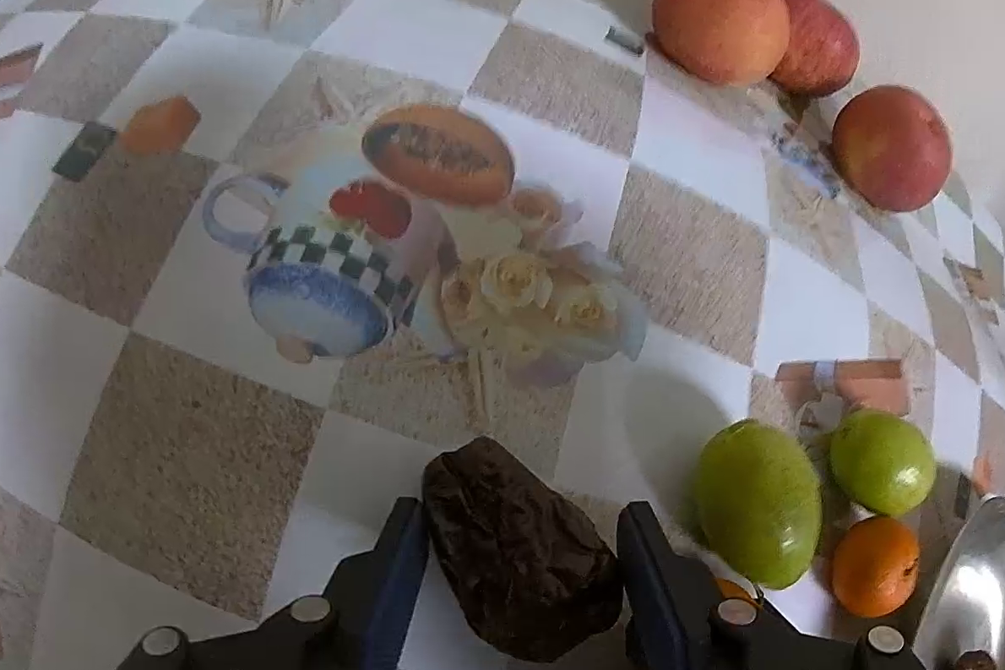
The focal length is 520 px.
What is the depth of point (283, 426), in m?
0.131
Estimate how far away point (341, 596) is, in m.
0.085
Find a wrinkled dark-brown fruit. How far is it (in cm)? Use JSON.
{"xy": [533, 575], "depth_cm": 10.7}
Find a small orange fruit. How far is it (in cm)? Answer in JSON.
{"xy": [876, 563], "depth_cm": 14.6}
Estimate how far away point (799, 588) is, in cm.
16.5
